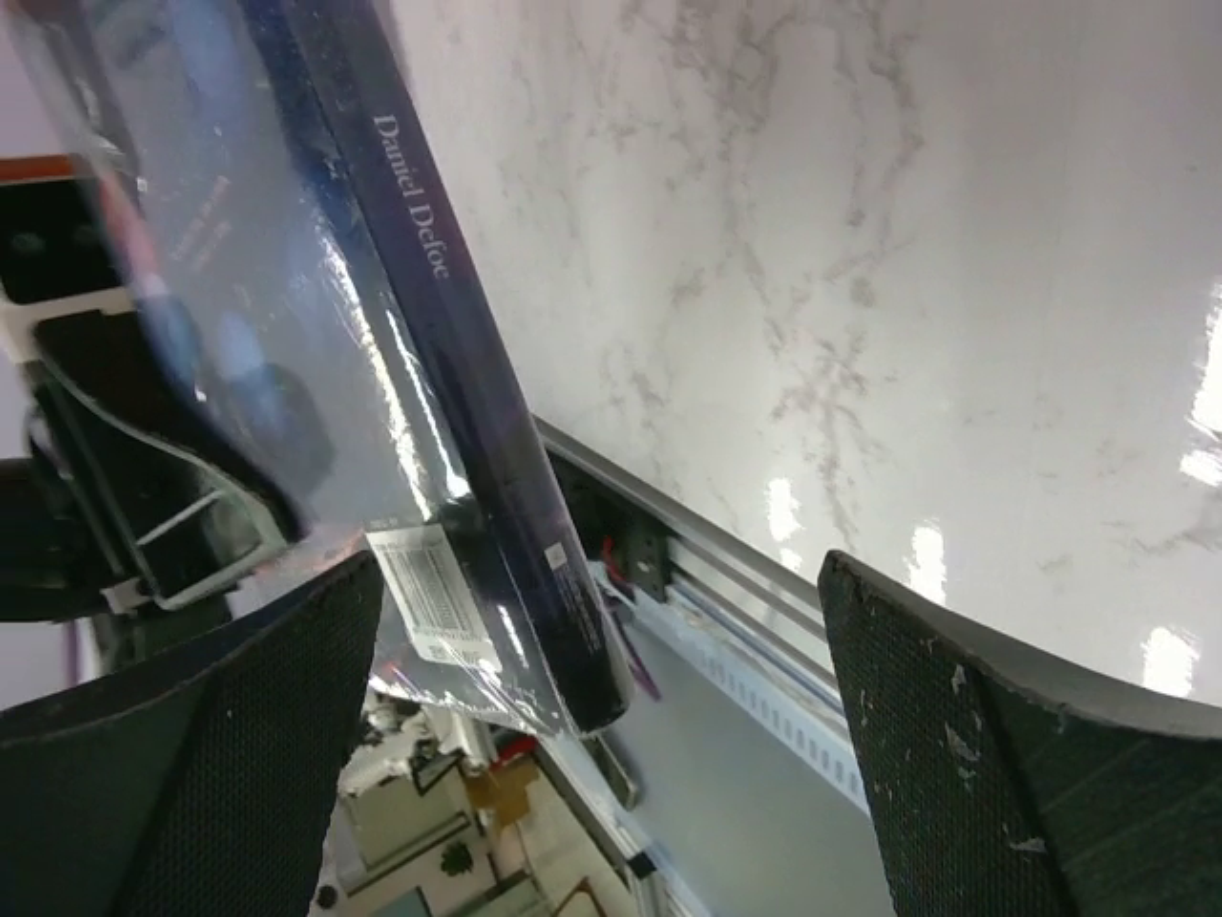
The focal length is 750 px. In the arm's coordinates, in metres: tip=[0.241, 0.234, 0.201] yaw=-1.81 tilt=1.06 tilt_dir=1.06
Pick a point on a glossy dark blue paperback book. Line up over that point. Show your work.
Glossy dark blue paperback book: pixel (273, 209)
Going straight down, the gripper lands at: (597, 564)
Gap right in the picture ≈ -0.060 m
Gap up in the picture ≈ 0.060 m
Picture right, in the arm's axes = (cos(yaw), sin(yaw)) = (cos(-1.81), sin(-1.81)) = (-0.237, -0.972)
Picture up, in the arm's axes = (-sin(yaw), cos(yaw)) = (0.972, -0.237)
Move = gap right × picture right + gap up × picture up = -0.060 × (-0.237, -0.972) + 0.060 × (0.972, -0.237) = (0.073, 0.044) m
Target = tip + move = (0.241, 0.234) + (0.073, 0.044) = (0.314, 0.278) m
Distance to move = √(0.073² + 0.044²) = 0.085 m
Already lined up (within 0.02 m)? 0.085 ≥ 0.02, so no
